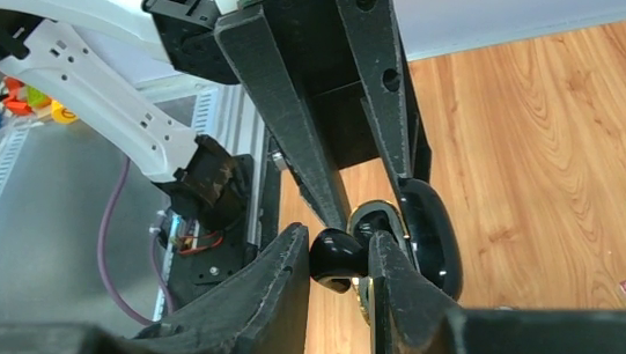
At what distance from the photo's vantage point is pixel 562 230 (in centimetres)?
55.6

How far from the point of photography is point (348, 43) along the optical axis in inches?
7.72

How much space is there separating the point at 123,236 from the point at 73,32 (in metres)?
0.349

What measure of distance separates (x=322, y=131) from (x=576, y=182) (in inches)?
18.46

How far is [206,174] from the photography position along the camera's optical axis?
0.599 m

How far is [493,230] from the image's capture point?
1.911 ft

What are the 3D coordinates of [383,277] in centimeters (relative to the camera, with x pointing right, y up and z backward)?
(1.5, -2.1, -10.2)

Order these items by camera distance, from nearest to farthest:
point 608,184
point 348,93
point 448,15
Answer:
point 348,93 < point 608,184 < point 448,15

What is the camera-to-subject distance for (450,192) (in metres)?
0.629

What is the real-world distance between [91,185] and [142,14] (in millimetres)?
571

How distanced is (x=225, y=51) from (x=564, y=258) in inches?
19.15

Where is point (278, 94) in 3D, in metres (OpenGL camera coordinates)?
(-0.014, 0.034, -0.204)

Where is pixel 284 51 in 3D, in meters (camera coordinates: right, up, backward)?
(-0.012, 0.053, -0.212)

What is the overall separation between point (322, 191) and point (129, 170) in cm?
68.4

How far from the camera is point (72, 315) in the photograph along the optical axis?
0.703 meters

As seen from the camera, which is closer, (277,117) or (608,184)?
(277,117)

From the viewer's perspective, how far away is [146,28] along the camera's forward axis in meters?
0.338

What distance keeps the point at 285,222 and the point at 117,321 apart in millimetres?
253

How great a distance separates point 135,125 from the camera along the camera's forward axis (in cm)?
53.8

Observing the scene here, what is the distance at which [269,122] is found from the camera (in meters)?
0.207

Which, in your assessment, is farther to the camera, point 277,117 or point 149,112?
point 149,112

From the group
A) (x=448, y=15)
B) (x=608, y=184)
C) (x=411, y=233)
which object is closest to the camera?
(x=411, y=233)

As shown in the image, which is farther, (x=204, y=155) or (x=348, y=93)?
(x=204, y=155)
